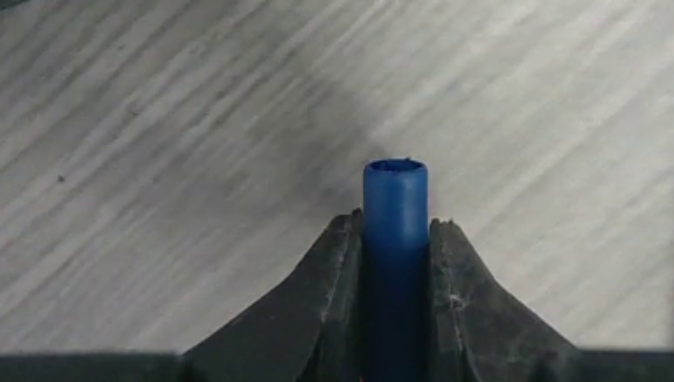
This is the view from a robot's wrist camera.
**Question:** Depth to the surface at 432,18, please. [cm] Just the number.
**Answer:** 13.9

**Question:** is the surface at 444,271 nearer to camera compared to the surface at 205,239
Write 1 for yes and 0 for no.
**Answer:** 1

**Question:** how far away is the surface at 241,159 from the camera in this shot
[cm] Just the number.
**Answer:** 15.0

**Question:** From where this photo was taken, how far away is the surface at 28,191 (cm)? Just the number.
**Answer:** 15.0

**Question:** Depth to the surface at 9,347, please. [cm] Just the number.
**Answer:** 16.8

